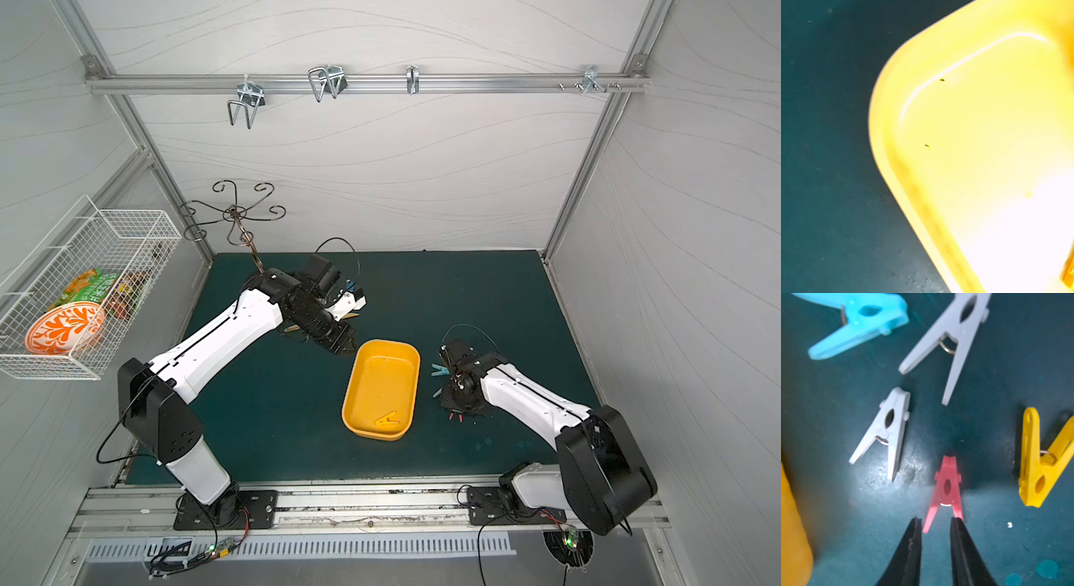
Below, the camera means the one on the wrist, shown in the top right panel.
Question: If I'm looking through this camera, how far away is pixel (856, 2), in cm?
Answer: Approximately 25.2 centimeters

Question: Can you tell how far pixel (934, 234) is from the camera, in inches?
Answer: Approximately 9.1 inches

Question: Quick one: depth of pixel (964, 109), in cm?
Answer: Approximately 25.7 centimeters

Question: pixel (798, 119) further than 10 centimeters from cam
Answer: Yes

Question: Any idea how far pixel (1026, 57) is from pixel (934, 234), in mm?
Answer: Approximately 135 millimeters

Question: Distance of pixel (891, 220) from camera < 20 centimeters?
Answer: No

